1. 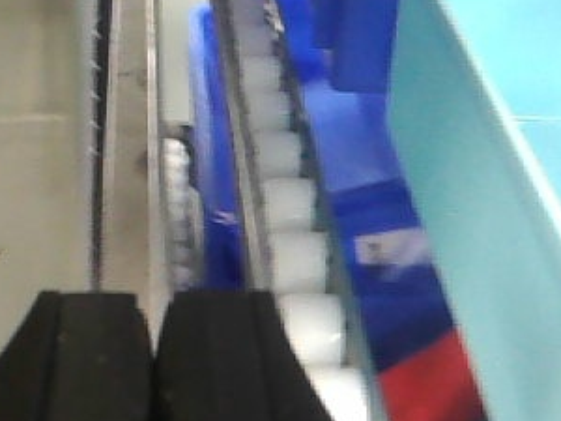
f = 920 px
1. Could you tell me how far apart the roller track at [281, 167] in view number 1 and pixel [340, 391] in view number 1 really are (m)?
0.099
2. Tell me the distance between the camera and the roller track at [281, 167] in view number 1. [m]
0.429
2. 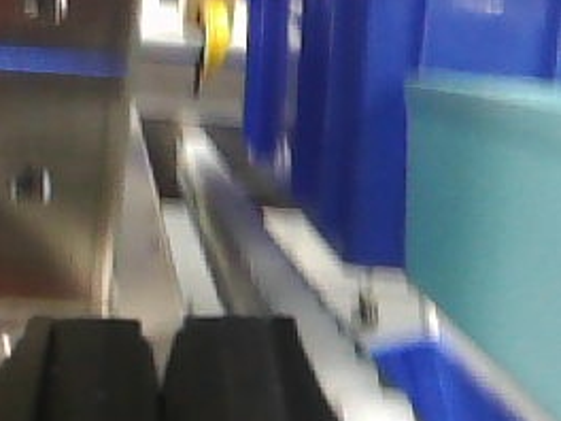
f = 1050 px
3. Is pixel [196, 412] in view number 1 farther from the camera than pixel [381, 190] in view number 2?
nope
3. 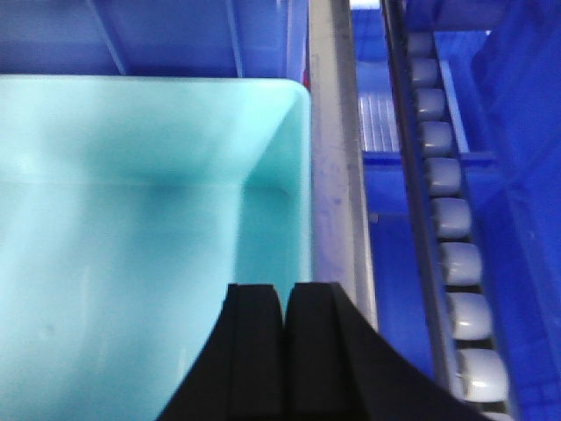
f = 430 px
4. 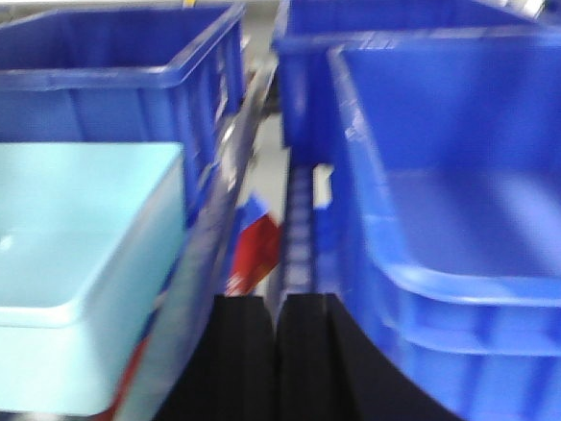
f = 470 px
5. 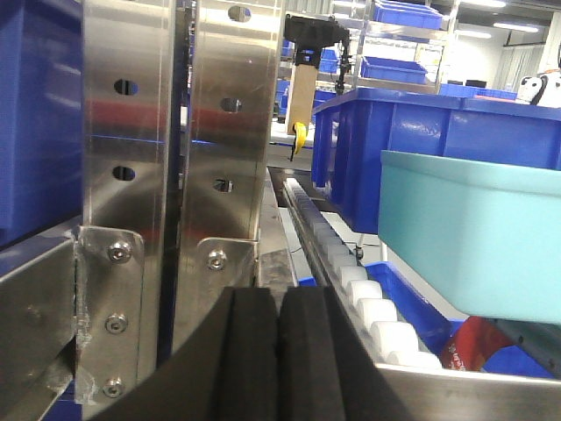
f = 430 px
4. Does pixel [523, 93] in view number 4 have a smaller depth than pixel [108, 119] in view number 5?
nope
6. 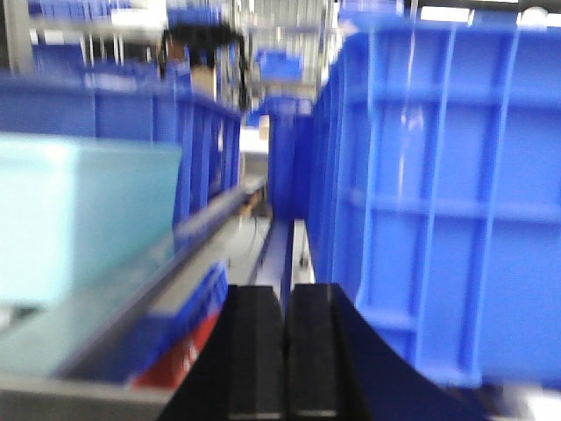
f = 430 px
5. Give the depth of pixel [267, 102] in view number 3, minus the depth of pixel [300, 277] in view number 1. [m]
-0.146
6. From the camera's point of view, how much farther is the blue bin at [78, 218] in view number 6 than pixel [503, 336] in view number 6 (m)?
0.062
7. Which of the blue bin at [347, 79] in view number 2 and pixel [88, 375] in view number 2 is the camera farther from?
blue bin at [347, 79] in view number 2
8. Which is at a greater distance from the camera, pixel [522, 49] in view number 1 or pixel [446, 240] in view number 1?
pixel [522, 49] in view number 1
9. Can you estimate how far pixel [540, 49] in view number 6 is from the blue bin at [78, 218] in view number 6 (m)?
0.278
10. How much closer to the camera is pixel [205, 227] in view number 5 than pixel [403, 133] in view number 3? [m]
0.129
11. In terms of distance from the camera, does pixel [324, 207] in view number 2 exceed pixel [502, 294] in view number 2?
yep
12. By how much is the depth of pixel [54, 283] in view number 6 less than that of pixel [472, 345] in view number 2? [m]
0.195
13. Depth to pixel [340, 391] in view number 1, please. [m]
0.418
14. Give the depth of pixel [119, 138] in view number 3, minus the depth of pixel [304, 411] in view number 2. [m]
0.172
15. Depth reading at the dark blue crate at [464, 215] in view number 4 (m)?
0.512
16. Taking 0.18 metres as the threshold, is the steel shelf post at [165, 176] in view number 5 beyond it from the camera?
yep
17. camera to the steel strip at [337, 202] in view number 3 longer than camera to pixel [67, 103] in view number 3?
yep
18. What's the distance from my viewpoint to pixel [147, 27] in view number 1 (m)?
0.450
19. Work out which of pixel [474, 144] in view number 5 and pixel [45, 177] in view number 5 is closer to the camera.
pixel [45, 177] in view number 5
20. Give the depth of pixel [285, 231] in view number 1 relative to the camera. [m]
0.402
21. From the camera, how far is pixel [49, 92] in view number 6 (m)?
0.475
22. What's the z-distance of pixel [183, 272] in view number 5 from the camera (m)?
0.277
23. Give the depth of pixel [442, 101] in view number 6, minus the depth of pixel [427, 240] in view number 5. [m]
-0.170
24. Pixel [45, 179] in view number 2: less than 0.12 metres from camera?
nope
